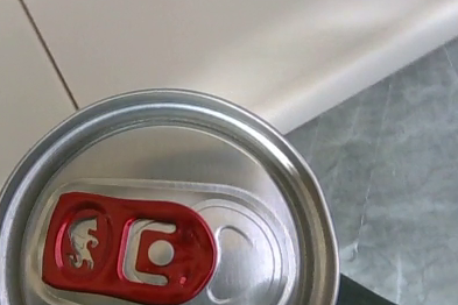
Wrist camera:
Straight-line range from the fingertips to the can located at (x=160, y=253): 7.7 cm.
